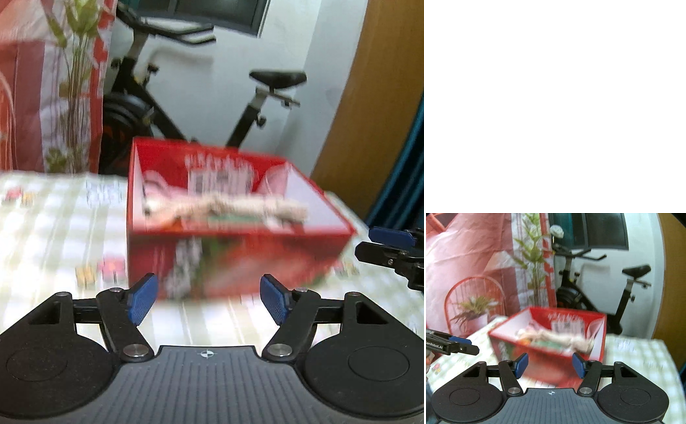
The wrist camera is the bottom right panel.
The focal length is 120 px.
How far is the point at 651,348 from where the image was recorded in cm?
37.4

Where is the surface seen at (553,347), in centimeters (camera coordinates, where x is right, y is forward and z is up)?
(0.9, 34.7, -6.0)

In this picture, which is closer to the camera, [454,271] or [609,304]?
[454,271]

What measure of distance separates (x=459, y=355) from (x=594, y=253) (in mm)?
1392

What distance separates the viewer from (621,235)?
0.842m

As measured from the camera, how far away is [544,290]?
1.007 metres

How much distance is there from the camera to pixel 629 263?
2.795 ft

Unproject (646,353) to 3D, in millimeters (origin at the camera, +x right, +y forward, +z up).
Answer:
(375, 355, -103)

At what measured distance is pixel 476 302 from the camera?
2.018 ft

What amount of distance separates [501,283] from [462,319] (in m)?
0.339

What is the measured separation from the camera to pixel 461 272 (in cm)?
48.6

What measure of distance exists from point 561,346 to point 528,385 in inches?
5.81

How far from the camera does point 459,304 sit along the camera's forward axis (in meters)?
0.535

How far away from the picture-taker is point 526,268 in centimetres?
81.0

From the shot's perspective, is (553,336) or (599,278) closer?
(553,336)

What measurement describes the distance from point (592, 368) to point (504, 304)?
79.4cm

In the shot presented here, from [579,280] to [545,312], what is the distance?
40.07 inches

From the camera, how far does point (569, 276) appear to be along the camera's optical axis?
1.077 m

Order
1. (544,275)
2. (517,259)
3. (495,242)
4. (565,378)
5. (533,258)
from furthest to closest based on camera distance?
(544,275), (533,258), (517,259), (495,242), (565,378)

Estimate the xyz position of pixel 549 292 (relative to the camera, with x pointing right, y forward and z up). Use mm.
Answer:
(-8, 1053, 304)

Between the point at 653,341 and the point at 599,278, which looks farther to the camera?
the point at 599,278

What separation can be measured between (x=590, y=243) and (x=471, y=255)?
4.092 ft

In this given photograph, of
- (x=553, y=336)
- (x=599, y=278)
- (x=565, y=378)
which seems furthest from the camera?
(x=599, y=278)
